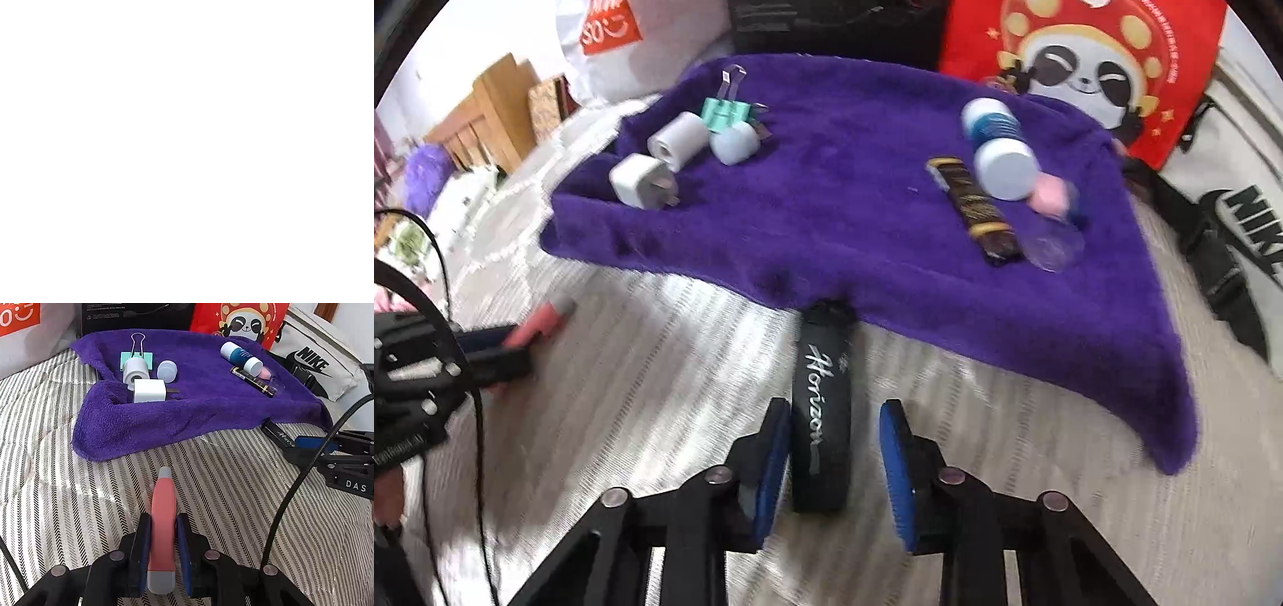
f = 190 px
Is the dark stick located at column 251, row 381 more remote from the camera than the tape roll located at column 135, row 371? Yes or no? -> yes
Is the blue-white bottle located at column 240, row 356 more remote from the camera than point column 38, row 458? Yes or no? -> yes
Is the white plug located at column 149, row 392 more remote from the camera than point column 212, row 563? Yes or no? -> yes
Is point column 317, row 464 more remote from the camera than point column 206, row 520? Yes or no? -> yes
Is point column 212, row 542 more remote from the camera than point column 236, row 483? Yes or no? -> no
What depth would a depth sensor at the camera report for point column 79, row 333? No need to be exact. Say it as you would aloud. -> two hundred forty-seven millimetres
